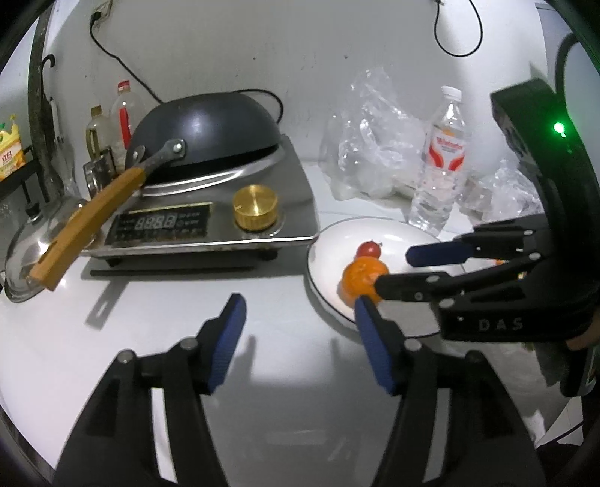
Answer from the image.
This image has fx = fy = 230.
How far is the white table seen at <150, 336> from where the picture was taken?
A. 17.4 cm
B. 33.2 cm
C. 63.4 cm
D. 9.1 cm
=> A.
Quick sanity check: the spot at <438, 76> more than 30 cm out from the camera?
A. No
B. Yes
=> B.
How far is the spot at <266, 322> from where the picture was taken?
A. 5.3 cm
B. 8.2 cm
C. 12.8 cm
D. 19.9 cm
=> D.
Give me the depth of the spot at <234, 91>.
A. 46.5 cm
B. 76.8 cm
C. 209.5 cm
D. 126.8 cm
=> A.
